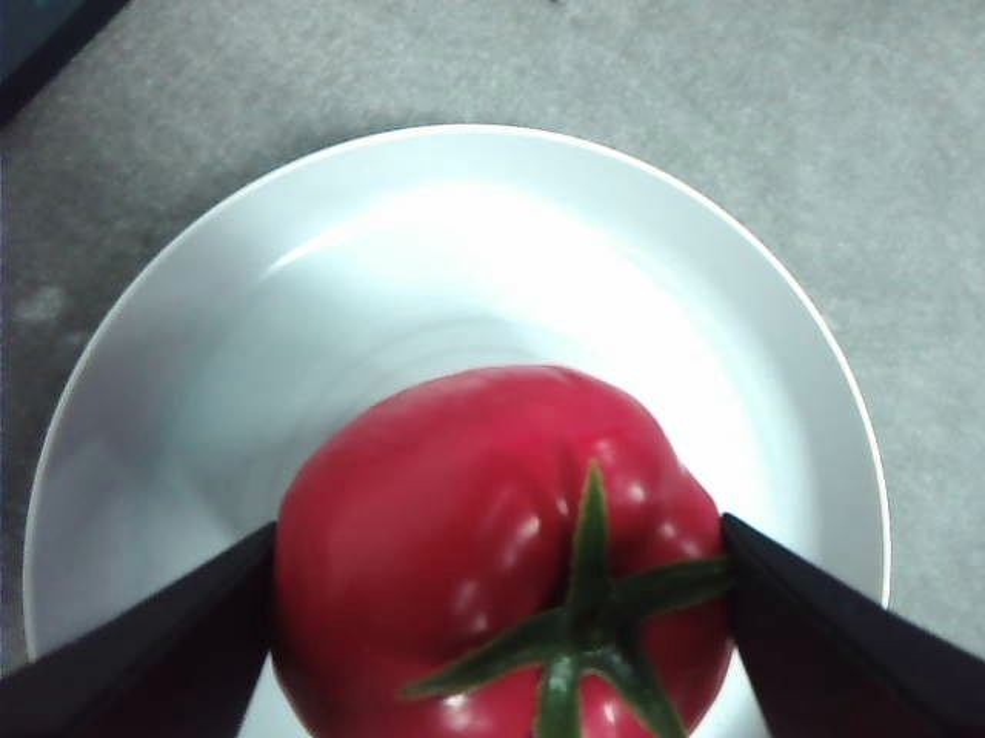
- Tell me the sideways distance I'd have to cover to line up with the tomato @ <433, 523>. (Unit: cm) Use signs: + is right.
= -1.1
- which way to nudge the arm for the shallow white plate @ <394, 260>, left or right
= left
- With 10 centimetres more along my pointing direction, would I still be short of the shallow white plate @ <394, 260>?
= No
